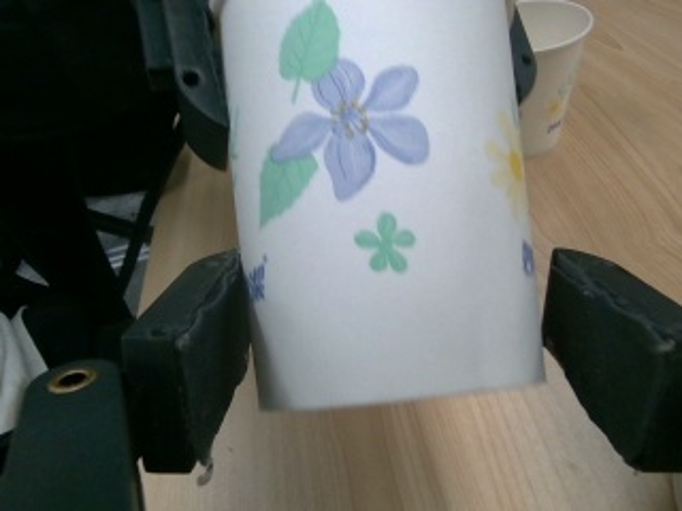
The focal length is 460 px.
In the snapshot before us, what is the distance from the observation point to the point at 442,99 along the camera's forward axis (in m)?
0.086

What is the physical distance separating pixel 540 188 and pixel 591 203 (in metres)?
0.032

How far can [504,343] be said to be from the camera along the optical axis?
0.279 ft

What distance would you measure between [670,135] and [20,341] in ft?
1.443

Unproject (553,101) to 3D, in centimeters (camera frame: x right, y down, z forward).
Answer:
(13.1, -9.5, 27.9)

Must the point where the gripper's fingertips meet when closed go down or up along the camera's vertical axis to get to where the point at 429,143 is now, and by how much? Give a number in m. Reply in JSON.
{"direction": "up", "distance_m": 0.027}

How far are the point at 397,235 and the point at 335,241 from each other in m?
0.011

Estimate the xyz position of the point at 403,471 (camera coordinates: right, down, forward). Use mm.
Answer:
(27, 92, 196)

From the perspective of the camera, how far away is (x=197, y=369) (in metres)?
0.070

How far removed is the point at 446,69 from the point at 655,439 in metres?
0.071

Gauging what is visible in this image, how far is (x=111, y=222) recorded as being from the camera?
1.293m

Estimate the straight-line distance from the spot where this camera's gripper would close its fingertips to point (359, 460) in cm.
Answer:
12.5

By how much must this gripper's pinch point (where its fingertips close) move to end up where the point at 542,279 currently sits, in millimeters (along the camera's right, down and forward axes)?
(95, 7, 133)

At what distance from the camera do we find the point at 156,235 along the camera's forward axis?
0.348 meters

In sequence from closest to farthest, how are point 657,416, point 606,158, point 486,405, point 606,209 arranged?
point 657,416
point 486,405
point 606,209
point 606,158

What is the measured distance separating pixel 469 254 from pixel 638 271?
199mm

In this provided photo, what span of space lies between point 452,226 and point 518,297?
0.065 ft

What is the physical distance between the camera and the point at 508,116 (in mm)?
92

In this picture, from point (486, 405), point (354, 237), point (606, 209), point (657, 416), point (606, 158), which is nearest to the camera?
point (657, 416)

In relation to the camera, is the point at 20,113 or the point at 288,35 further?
the point at 20,113

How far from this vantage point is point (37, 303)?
33.6cm

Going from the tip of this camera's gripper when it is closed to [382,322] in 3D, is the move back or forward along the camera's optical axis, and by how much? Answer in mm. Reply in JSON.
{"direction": "back", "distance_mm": 29}

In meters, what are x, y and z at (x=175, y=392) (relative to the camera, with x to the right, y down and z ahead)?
(-0.024, 0.020, 0.067)

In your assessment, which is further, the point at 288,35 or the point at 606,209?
the point at 606,209

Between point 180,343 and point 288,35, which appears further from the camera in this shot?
point 288,35

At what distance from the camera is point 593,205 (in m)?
0.270

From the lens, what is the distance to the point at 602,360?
0.075 meters
